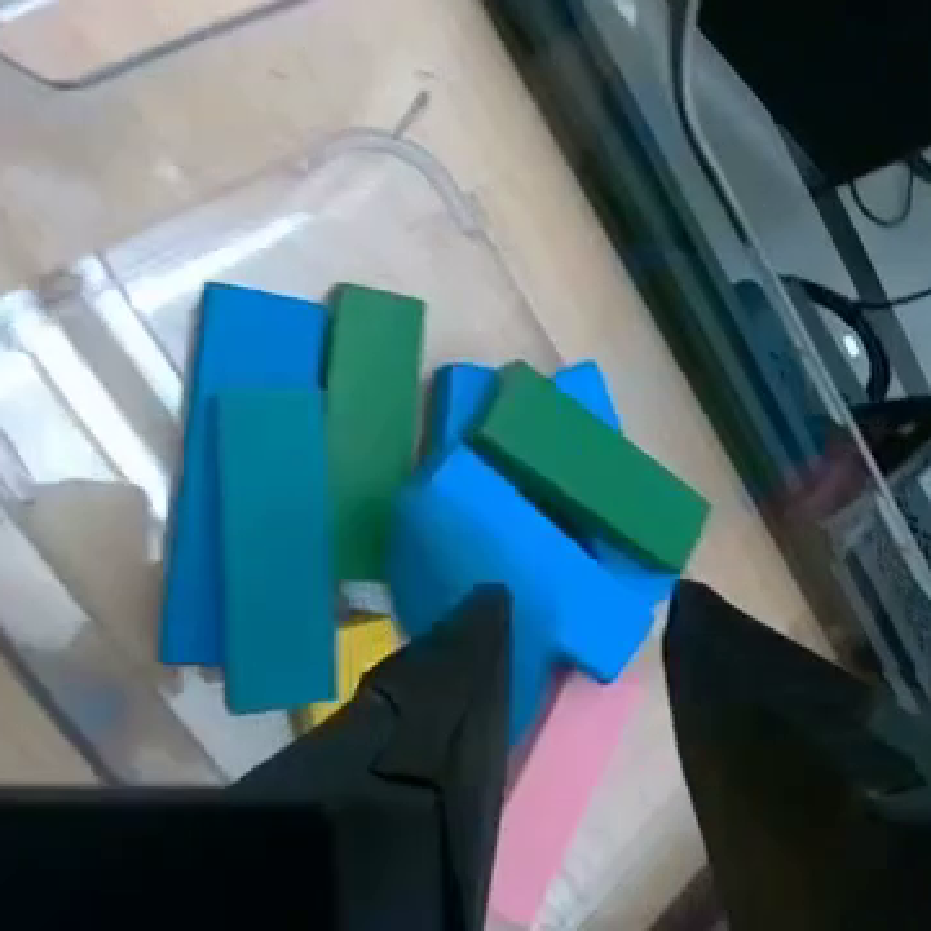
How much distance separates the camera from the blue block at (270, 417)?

about 19 centimeters

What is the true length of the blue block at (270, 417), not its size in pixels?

about 7 centimeters

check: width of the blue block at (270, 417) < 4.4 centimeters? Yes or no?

yes

